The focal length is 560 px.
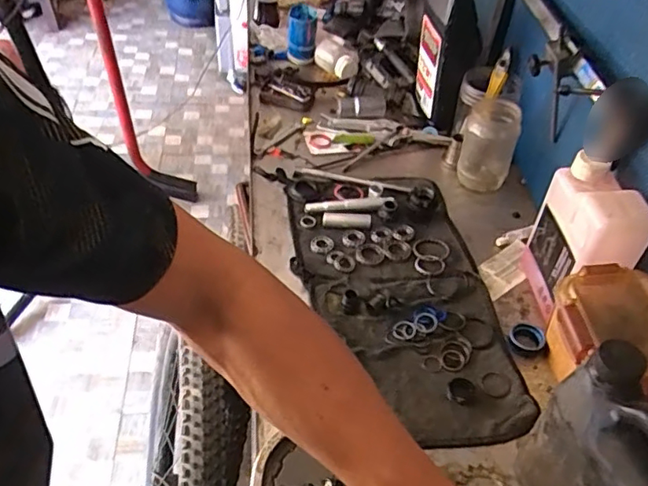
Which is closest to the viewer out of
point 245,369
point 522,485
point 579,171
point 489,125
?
point 245,369

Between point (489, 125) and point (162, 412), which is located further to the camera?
point (162, 412)

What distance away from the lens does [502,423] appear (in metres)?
0.554

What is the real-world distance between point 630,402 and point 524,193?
1.663 ft

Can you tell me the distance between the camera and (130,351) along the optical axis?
5.156 feet

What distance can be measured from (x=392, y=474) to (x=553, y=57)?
0.527m

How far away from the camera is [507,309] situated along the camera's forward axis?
2.226 ft

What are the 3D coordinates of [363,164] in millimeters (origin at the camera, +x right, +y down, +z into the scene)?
(64, -121, 899)

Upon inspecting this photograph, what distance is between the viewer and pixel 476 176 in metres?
0.824

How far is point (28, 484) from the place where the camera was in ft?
1.059

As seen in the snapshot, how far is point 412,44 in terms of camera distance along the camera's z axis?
3.309 feet

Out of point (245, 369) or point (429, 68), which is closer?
point (245, 369)

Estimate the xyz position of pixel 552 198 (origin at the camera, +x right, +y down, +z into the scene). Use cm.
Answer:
(26.1, -5.0, 63.6)

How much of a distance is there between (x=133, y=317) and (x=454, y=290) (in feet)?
3.865

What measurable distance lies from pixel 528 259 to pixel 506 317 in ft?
0.335

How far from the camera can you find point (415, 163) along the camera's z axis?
901 millimetres

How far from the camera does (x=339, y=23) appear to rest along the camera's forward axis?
1.113 meters

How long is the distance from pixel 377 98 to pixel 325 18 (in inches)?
11.02

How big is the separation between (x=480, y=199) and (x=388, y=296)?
0.260 meters

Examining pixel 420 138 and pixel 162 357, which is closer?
pixel 420 138

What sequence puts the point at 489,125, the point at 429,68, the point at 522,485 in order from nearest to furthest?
the point at 522,485
the point at 489,125
the point at 429,68

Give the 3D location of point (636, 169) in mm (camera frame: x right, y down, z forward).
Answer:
(337, -78, 600)

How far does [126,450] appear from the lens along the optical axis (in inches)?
54.06
